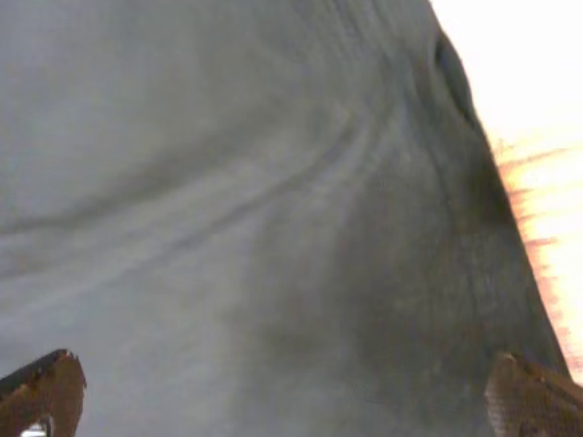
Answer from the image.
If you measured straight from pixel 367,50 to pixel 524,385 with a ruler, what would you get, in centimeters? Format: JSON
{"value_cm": 12.7}
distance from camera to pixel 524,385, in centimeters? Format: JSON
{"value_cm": 8.2}
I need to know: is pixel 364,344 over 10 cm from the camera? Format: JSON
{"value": true}
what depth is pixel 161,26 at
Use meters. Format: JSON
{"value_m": 0.188}
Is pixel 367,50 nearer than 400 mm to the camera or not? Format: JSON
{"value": true}
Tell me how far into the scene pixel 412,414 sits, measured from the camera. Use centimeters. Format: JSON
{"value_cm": 18.4}
